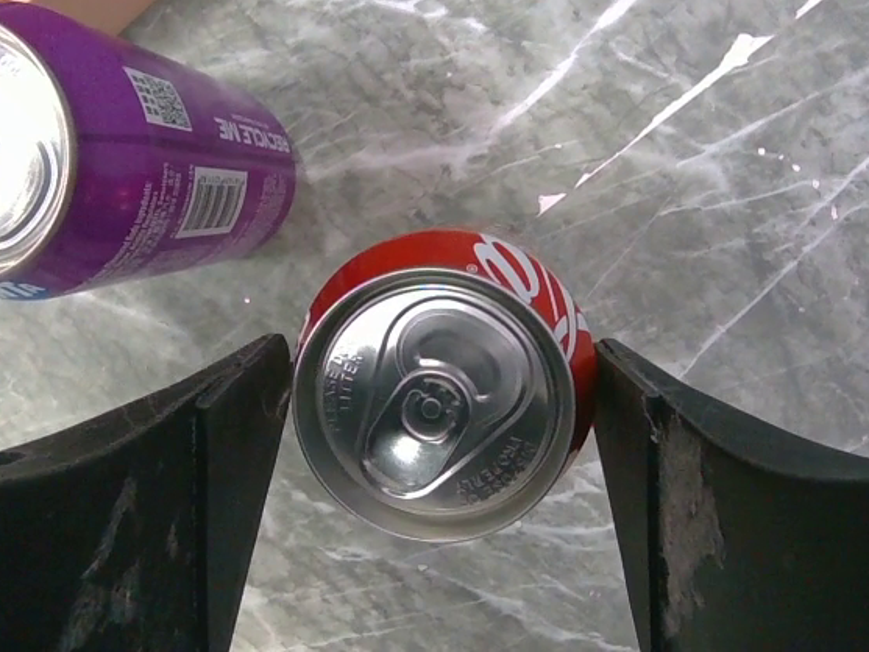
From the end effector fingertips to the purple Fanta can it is 8.3 cm.
